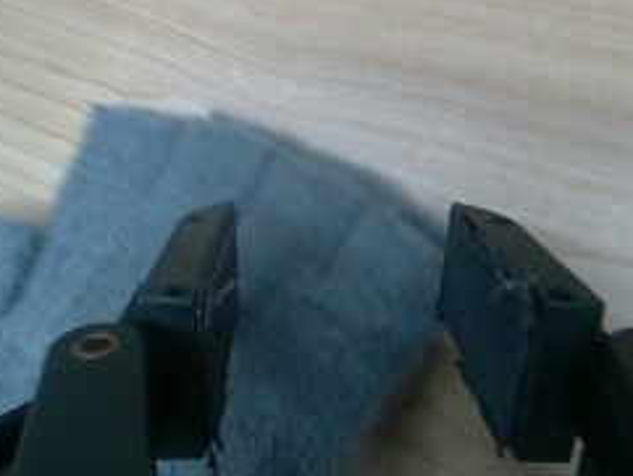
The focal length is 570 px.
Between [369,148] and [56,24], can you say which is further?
[56,24]

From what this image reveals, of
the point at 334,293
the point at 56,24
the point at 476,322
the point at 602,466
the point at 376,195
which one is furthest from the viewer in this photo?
the point at 56,24

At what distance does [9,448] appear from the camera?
0.06 m

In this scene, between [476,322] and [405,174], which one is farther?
[405,174]

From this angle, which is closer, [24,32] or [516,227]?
[516,227]

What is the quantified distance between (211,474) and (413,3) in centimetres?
12.2

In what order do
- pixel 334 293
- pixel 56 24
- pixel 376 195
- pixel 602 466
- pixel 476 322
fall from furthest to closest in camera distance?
pixel 56 24 → pixel 376 195 → pixel 334 293 → pixel 476 322 → pixel 602 466

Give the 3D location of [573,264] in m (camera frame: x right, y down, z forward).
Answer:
(0.052, 0.005, 0.120)

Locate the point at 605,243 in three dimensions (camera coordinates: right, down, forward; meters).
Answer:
(0.059, 0.001, 0.120)

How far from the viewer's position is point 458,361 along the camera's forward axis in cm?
11.7

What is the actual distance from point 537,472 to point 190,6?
0.15 meters

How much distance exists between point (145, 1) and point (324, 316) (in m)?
0.12

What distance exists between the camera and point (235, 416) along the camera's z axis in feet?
0.33

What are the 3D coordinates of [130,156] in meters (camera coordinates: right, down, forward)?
(-0.046, -0.020, 0.139)

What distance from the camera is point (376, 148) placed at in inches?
5.40

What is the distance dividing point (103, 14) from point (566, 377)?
16.1 cm

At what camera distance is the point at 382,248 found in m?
0.11

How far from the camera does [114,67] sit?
0.16m

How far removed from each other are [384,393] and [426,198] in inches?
1.73

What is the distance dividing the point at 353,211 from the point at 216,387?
5.0cm

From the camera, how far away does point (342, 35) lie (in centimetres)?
15.0

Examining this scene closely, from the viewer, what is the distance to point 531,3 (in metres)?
0.14

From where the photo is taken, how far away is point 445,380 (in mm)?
118
